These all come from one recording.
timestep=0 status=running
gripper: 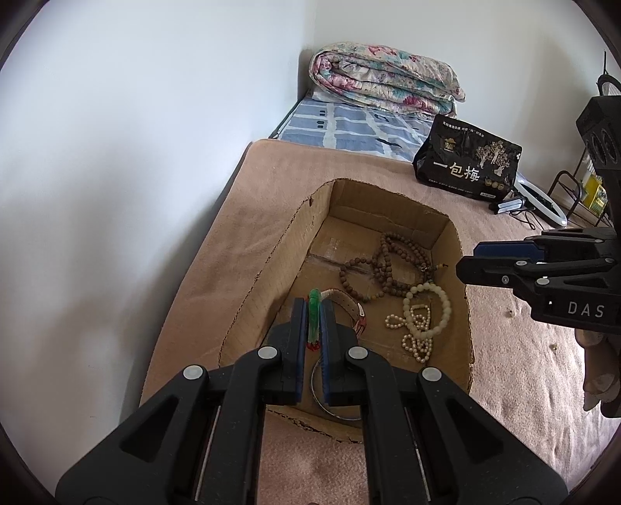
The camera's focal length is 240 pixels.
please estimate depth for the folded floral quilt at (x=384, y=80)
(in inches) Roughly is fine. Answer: Estimated at 33 in.
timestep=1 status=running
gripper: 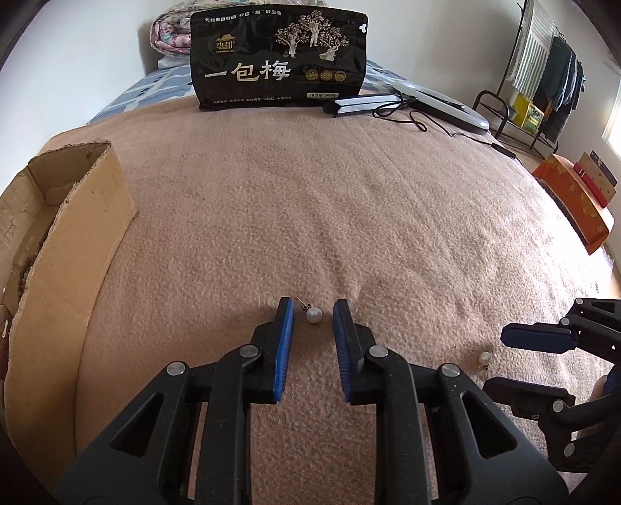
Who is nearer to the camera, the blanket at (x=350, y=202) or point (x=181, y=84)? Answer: The nearer one is the blanket at (x=350, y=202).
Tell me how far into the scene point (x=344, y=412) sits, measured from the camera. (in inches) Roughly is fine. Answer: The camera is 4 in from point (x=344, y=412).
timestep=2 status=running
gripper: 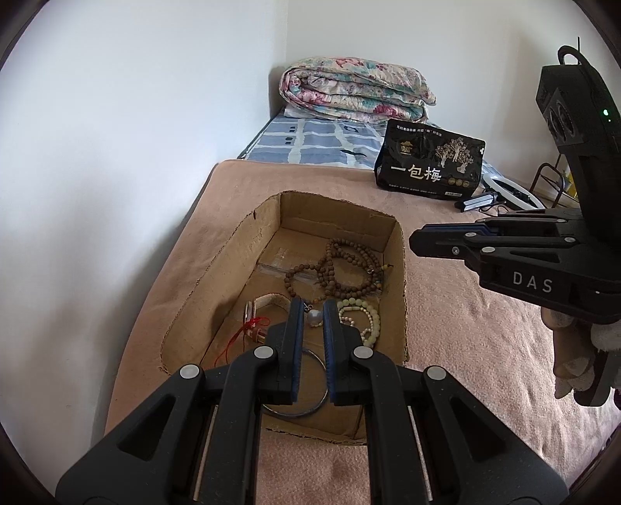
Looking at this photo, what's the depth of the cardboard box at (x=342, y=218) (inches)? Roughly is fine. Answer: It's about 13 in away.
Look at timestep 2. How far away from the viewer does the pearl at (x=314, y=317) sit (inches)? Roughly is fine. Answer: Estimated at 9 in.
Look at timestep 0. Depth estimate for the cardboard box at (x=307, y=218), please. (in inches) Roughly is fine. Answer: Approximately 10 in.
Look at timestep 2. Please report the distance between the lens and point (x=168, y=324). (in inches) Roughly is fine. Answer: It's about 9 in away.
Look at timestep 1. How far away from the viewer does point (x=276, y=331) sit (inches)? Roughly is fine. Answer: Roughly 4 in from the viewpoint.
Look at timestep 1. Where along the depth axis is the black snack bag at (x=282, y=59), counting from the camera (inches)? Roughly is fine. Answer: I'd estimate 9 in.
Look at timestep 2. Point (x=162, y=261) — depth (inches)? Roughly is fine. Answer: About 12 in.
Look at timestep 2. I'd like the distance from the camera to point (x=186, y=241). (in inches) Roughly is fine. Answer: Around 13 in.
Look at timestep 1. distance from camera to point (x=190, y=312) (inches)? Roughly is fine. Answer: Point (x=190, y=312) sits about 5 in away.
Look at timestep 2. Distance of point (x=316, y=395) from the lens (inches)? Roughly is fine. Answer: It's about 7 in away.
